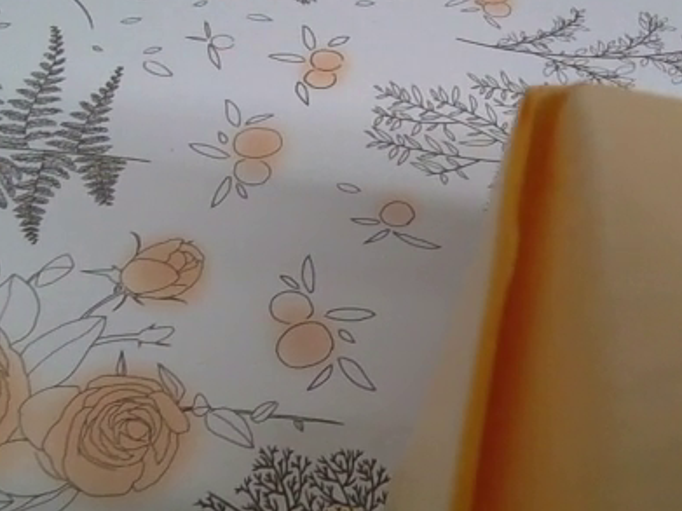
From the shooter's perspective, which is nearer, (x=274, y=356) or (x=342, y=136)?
(x=274, y=356)

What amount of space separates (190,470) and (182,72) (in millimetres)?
116

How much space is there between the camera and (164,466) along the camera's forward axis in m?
0.135

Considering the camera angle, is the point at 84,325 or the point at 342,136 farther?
the point at 342,136

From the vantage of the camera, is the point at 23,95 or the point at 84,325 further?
the point at 23,95

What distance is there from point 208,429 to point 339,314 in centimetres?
3.8

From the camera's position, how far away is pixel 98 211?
17.1 centimetres

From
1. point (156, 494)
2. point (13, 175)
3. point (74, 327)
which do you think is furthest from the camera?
point (13, 175)

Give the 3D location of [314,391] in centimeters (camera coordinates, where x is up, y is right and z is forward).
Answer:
(-2.9, -0.6, 14.5)

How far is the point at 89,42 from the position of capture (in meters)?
0.206

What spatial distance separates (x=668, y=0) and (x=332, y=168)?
5.15 inches

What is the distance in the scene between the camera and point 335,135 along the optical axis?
0.609ft

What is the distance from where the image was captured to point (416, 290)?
15.9 cm

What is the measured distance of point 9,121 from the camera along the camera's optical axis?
18.8 centimetres

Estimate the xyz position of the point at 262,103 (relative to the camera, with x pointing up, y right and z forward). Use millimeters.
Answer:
(42, -22, 192)

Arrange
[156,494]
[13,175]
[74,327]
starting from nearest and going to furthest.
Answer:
[156,494], [74,327], [13,175]

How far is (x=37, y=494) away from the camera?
13.2cm

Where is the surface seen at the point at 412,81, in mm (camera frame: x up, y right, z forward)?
(50, 21, 198)

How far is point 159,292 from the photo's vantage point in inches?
6.23

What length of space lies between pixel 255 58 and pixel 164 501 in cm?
12.7

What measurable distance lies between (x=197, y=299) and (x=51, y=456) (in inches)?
1.76

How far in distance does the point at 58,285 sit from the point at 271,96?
7.7 cm

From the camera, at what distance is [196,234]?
0.167 m
